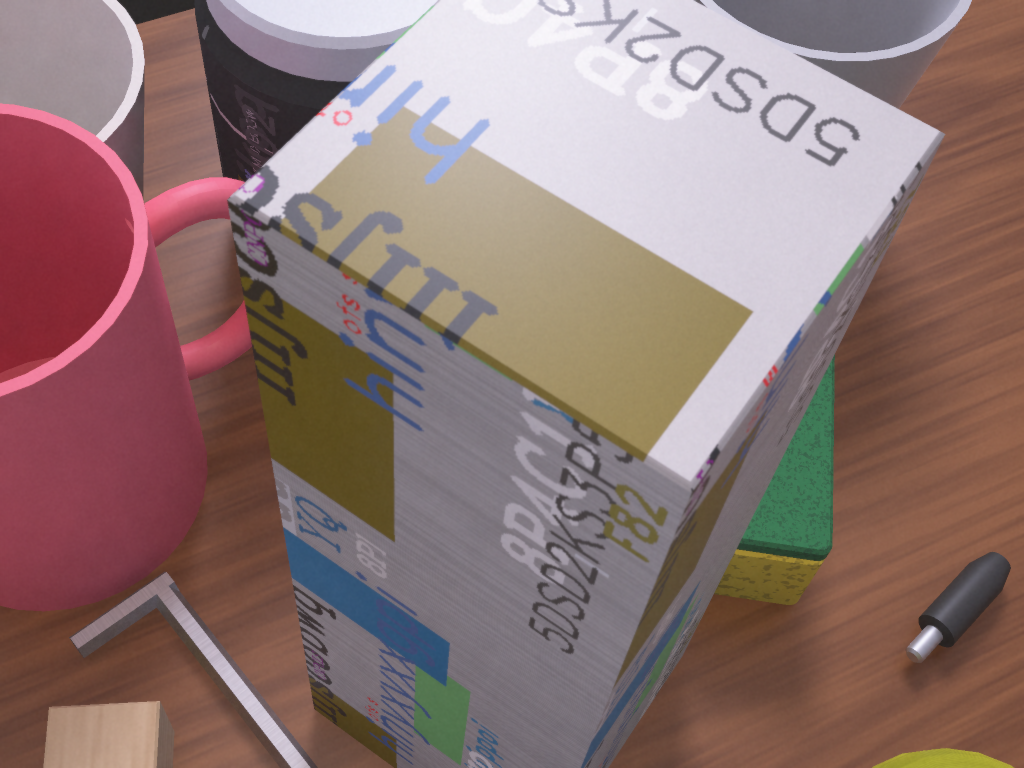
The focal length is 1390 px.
From where this photo was taken, how far away is the plug @ <959, 605>, in centimetres? Tell me briefly. The plug @ <959, 605> is at a depth of 38.2 cm.
How far does the camera sit from point <178, 631>, in centimetres? Tell me briefly. The camera's distance to point <178, 631> comes out to 37.1 cm.
Report the point-to-point distance between the plug @ <959, 605> and the box @ <547, 353>. I need it in centimetres. Answer in a sentence. distance from the plug @ <959, 605> to the box @ <547, 353> is roughly 24.9 cm
hey which is further back, point <436, 737> or the box @ <547, 353>
Answer in a sentence. Between the box @ <547, 353> and point <436, 737>, the one that lies farther from the camera is point <436, 737>.
Determine whether point <187, 533> is positioned at a distance of less than 20 cm from the camera. Yes or no? No.
